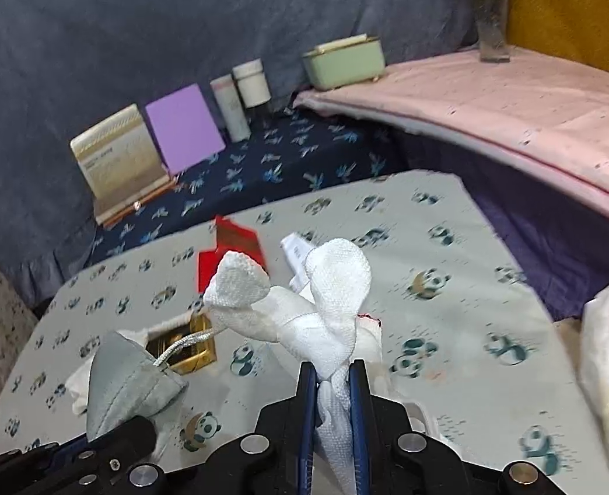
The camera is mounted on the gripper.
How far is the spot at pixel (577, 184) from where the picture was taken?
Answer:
308 mm
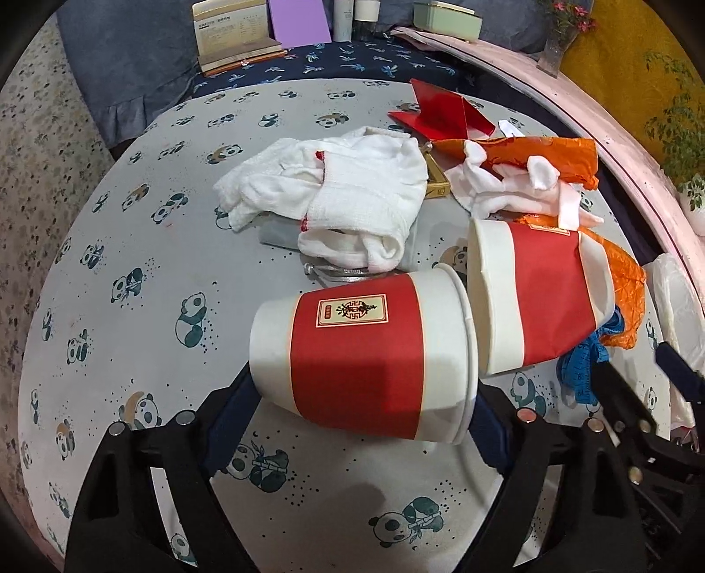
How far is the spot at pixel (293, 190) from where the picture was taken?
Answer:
143 mm
